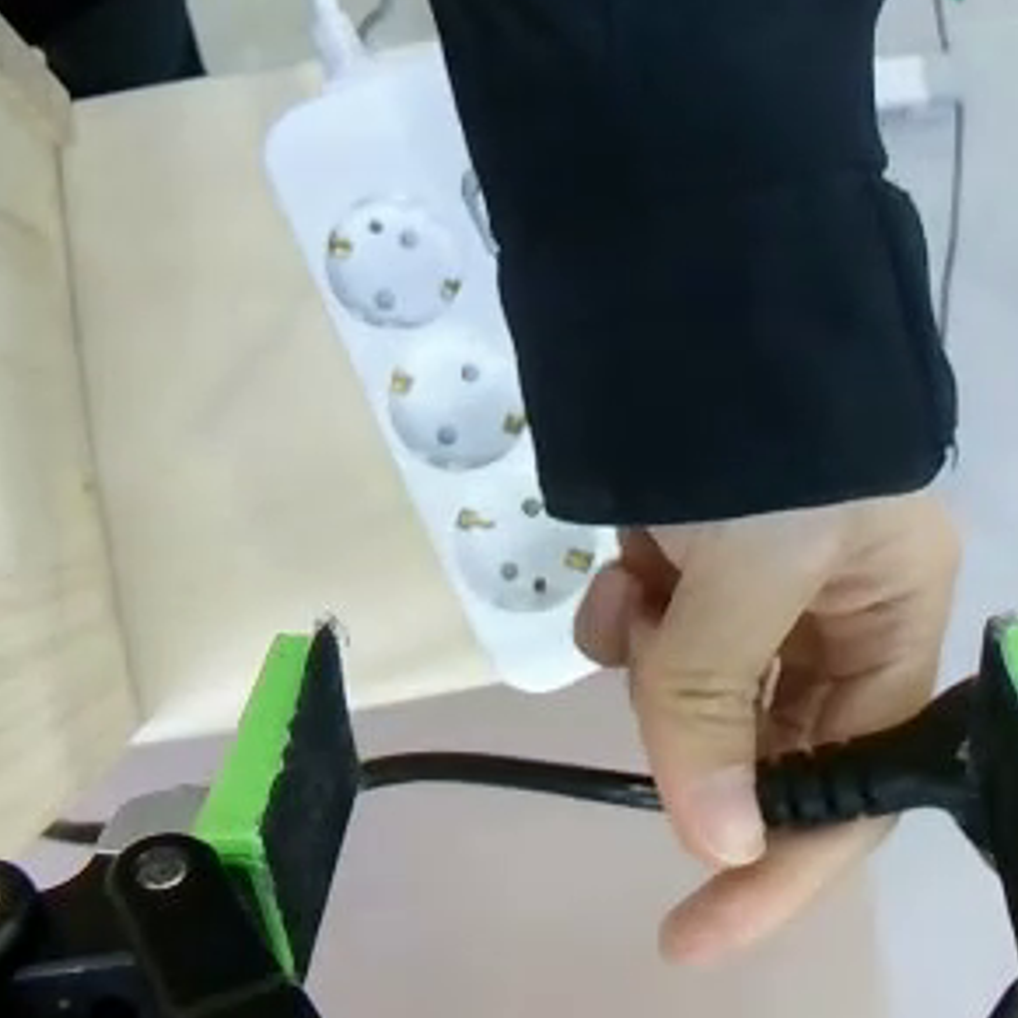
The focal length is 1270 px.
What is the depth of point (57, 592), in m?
0.297
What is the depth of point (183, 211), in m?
0.368
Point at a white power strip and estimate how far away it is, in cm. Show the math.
Position in the image: (428, 393)
Edges: (341, 77), (559, 683)
Size in pixels = sqrt((559 - 341)^2 + (683 - 77)^2) = 644 px
Actual size ≈ 17.4 cm
Depth = focal length * actual size / size in pixels = 1270 * 17.4 / 644 = 34.3 cm
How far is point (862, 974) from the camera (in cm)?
42.5
